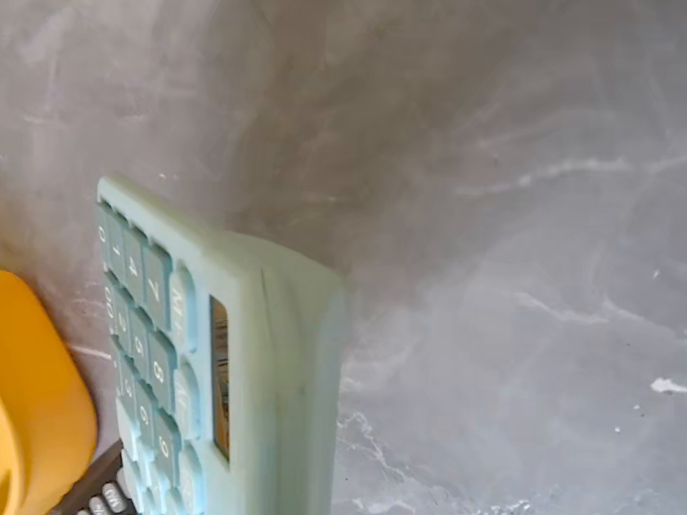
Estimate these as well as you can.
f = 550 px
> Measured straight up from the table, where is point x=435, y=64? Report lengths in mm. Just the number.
0
